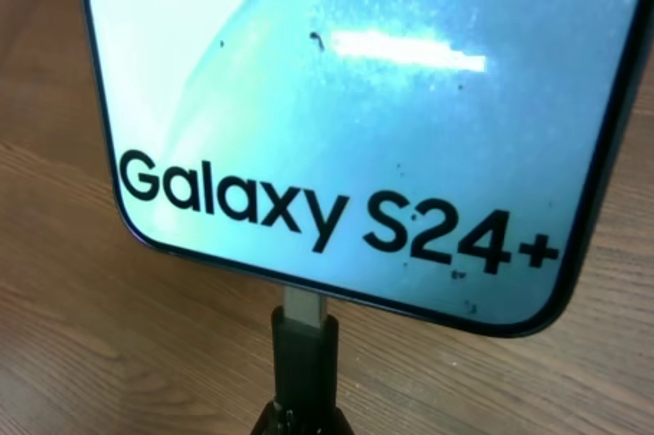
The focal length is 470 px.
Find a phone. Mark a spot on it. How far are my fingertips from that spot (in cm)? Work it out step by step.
Where the fingertips would meet: at (314, 429), depth ≈ 9.5 cm
Phone: at (363, 144), depth ≈ 6.1 cm
Ahead = object depth - fingertip depth = 6.1 - 9.5 = -3.4 cm
Right of the fingertips ≈ 0.7 cm
Down from the fingertips ≈ -5.0 cm
Straight-line distance = √(ahead² + right² + down²) = √((-3.4)² + 0.7² + (-5.0)²) = 6.1 cm
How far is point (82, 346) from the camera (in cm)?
50.9
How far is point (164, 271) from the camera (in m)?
0.498
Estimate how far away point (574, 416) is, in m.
0.339
